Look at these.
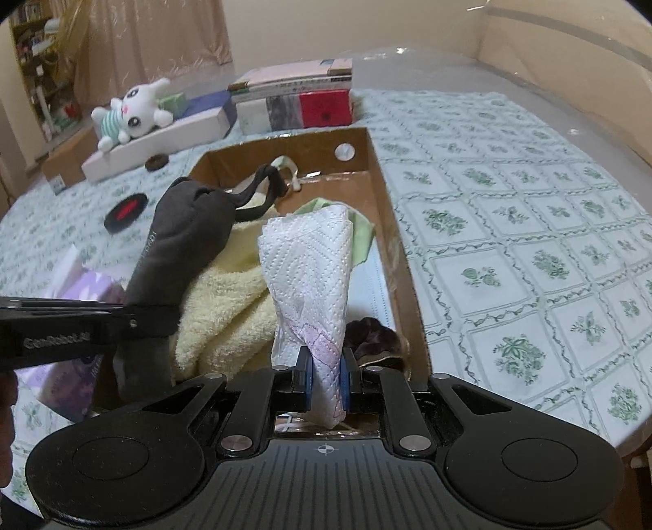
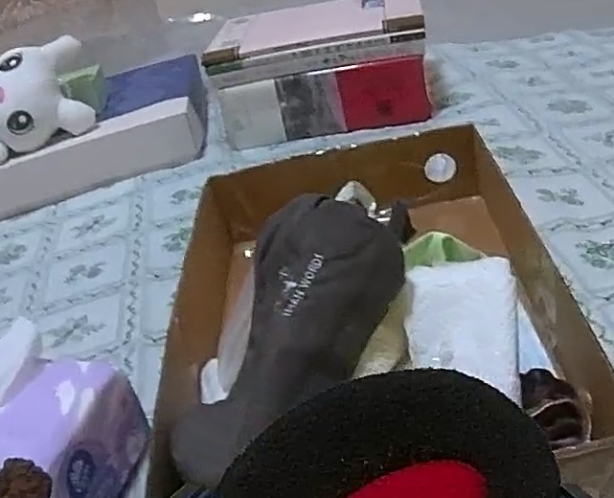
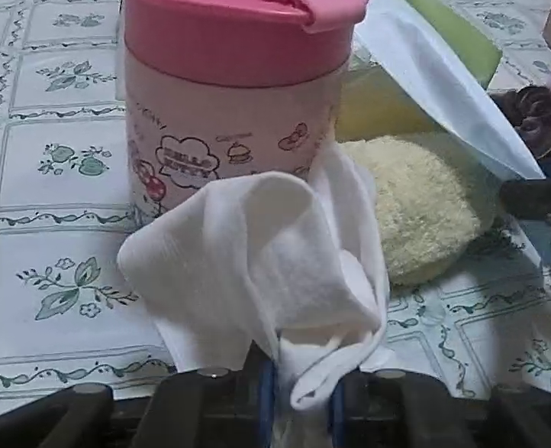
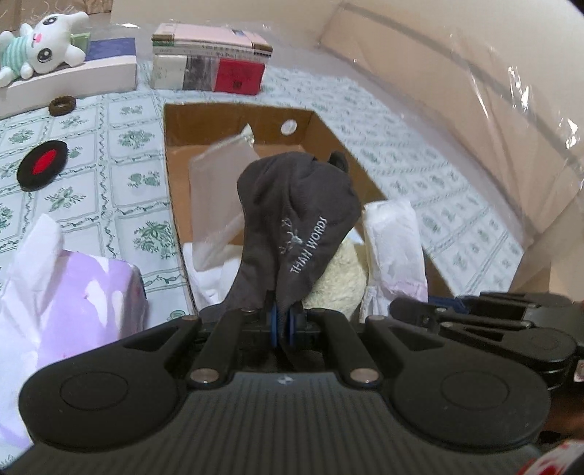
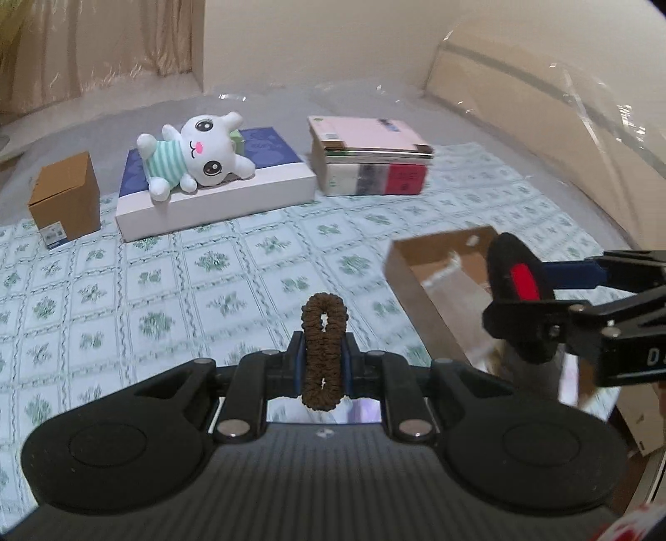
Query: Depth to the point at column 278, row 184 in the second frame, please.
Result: Approximately 563 millimetres
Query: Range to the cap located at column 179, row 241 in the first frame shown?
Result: Approximately 155 millimetres
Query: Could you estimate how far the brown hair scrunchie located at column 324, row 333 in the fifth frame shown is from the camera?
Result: Approximately 152 millimetres
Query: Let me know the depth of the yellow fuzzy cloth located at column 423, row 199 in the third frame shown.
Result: Approximately 237 millimetres
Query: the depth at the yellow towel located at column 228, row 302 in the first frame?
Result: Approximately 171 millimetres
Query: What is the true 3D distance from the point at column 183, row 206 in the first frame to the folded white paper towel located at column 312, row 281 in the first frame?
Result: Approximately 87 millimetres
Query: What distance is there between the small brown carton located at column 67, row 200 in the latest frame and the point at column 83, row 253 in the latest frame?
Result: Approximately 100 millimetres
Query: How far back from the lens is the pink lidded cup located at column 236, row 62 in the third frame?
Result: Approximately 166 millimetres
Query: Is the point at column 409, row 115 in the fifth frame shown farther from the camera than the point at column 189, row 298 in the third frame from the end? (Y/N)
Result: Y
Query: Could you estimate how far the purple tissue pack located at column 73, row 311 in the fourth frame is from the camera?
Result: Approximately 110 millimetres
